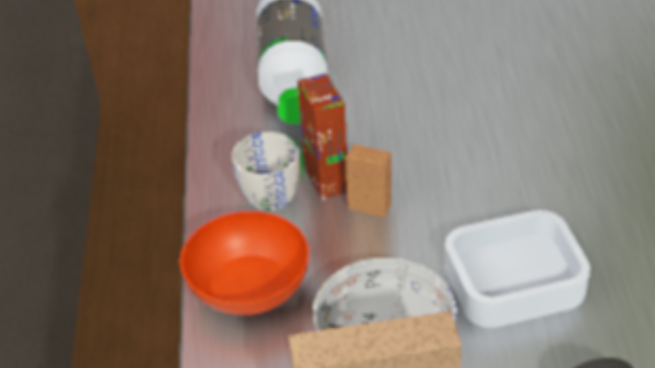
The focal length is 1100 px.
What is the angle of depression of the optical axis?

About 42 degrees

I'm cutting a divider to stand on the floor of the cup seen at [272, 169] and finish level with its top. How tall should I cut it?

About 43mm

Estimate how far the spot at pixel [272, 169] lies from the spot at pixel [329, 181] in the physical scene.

About 55mm

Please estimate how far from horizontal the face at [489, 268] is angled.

About 0 degrees

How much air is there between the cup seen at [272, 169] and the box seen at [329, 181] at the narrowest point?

About 11mm

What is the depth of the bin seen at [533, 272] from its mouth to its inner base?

About 21mm

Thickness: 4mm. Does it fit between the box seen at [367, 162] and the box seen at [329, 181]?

Yes

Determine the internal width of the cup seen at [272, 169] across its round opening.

About 50mm

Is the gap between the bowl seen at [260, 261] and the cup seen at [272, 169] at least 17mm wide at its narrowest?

Yes

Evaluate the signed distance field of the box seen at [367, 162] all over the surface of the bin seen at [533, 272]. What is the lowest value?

About 67mm

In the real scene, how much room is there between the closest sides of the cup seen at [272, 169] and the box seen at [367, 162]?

About 41mm

